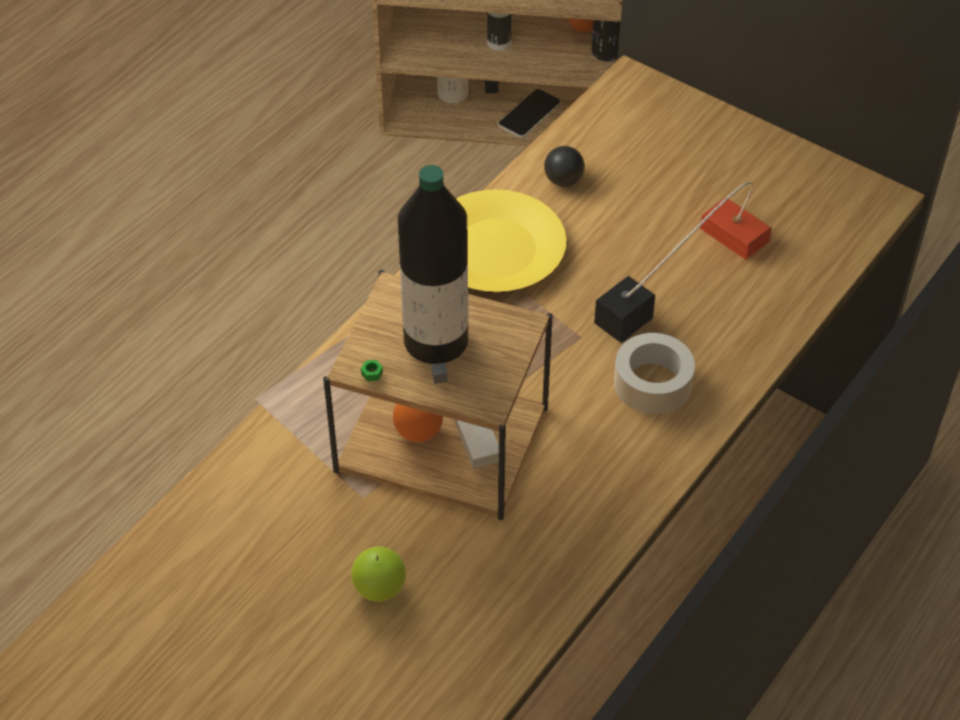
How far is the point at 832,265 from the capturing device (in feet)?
8.895

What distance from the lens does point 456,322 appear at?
2262mm

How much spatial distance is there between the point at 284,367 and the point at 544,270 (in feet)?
2.896

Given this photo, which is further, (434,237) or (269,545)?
(269,545)

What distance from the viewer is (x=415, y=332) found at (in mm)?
2274

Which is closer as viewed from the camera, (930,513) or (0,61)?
(930,513)

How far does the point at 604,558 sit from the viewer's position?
236.2 centimetres

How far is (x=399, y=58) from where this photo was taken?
3700 millimetres

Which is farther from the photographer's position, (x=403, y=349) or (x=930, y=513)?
(x=930, y=513)

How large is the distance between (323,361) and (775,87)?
898 millimetres

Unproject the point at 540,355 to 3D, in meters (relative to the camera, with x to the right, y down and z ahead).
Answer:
(0.091, -0.007, 2.593)

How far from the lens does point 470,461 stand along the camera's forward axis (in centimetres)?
244.7

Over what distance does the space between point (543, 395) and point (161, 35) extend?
1936mm

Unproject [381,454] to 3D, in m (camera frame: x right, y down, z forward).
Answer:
(-0.140, 0.135, 2.458)

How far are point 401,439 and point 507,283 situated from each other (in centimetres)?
33.9

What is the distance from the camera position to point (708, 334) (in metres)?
2.620

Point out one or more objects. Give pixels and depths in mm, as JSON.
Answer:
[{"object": "bottle", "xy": [434, 270], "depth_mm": 2170}]

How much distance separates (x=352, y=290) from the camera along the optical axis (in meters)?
3.530
